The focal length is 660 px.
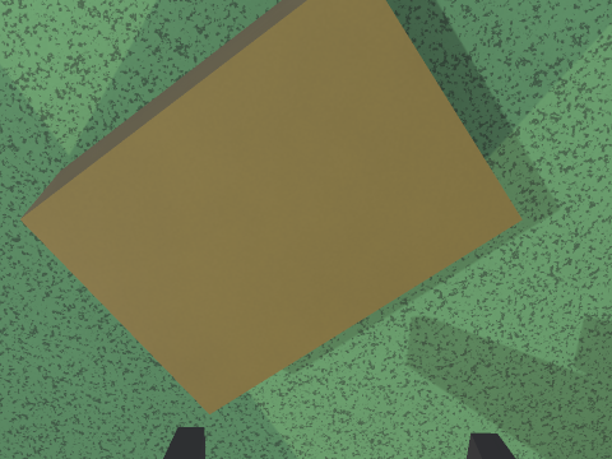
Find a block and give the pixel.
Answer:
(273, 196)

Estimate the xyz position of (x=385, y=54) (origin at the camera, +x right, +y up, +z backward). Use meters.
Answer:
(0.014, 0.031, -0.119)

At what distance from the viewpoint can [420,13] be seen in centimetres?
14.6

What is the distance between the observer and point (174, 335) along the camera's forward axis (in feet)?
0.455

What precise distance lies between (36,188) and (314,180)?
0.071 m

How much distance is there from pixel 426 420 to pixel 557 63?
0.103 metres

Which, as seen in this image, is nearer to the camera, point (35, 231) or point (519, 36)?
point (35, 231)

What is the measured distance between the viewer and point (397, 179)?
0.422 feet

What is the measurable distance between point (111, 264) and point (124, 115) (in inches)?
1.49

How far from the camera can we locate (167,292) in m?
0.134

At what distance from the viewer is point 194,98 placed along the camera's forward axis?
119 millimetres

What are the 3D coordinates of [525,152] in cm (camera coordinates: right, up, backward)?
(5.3, 1.8, -16.1)

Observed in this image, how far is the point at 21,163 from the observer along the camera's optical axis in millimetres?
151

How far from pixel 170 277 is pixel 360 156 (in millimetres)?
45

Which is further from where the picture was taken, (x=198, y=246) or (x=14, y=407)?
(x=14, y=407)

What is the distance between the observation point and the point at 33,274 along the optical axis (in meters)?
0.163

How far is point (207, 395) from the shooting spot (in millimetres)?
145
